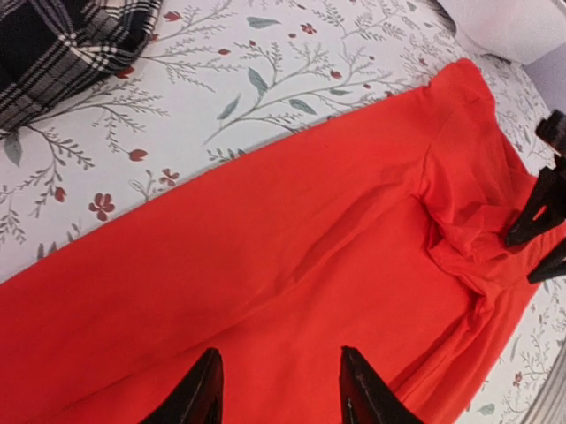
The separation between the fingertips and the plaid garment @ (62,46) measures 19.9 centimetres.
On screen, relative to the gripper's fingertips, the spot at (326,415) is lower.
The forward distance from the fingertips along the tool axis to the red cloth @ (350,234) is 10.7 centimetres.
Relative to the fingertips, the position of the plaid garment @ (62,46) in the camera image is higher.
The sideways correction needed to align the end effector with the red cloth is 4.6 centimetres right.
